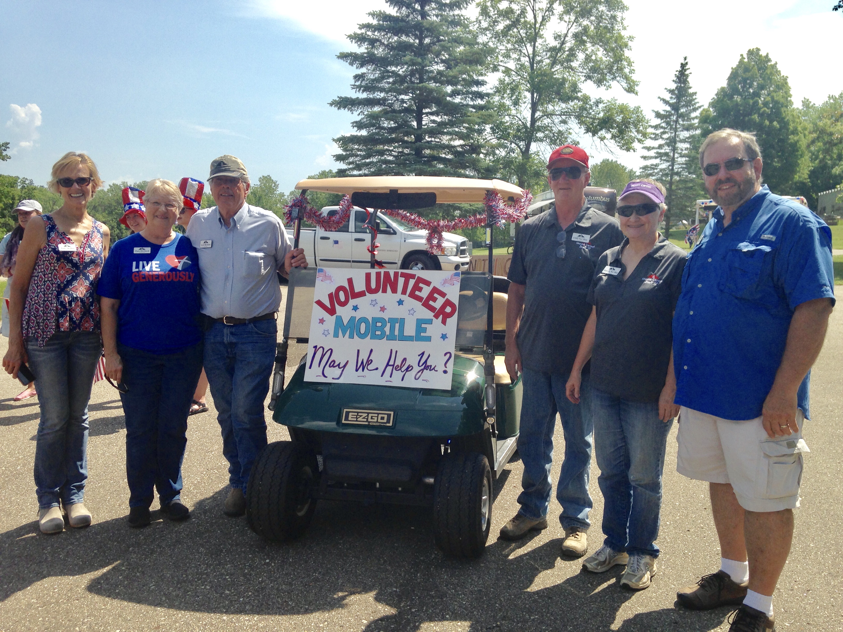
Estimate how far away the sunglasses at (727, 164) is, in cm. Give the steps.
Opposite edges: (703, 171), (753, 159)
Physical span: about 18.0 cm
Span in pixels = sqrt((753 - 703)^2 + (171 - 159)^2) = 51 px
Focal length: about 800 px
Depth = focal length * physical span / span in pixels = 800 * 18.0 / 51 = 282.4 cm
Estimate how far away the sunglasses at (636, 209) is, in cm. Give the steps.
Opposite edges: (617, 211), (660, 208)
Physical span: about 17.3 cm
Span in pixels = sqrt((660 - 617)^2 + (211 - 208)^2) = 43 px
Depth = focal length * physical span / span in pixels = 800 * 17.3 / 43 = 321.9 cm
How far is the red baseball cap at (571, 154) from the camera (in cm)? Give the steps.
Opposite edges: (548, 158), (588, 158)
Physical span: about 17.9 cm
Span in pixels = 588 - 548 = 40 px
Depth = focal length * physical span / span in pixels = 800 * 17.9 / 40 = 358.0 cm
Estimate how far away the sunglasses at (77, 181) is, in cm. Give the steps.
Opposite edges: (56, 181), (92, 180)
Physical span: about 16.1 cm
Span in pixels = sqrt((92 - 56)^2 + (181 - 180)^2) = 36 px
Depth = focal length * physical span / span in pixels = 800 * 16.1 / 36 = 357.8 cm
